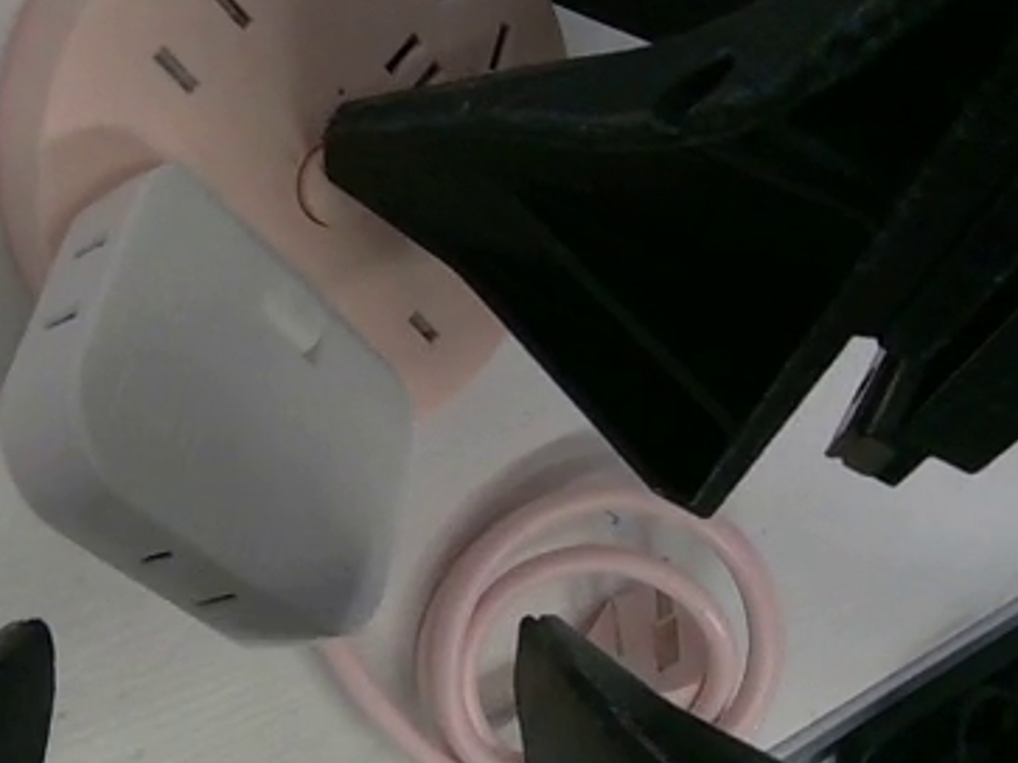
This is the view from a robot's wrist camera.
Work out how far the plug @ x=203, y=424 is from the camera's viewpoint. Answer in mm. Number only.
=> 148
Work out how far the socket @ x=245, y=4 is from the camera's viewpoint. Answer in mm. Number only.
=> 163
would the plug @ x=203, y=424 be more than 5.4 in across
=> no
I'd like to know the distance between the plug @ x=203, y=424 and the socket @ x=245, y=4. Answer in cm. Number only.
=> 6.5
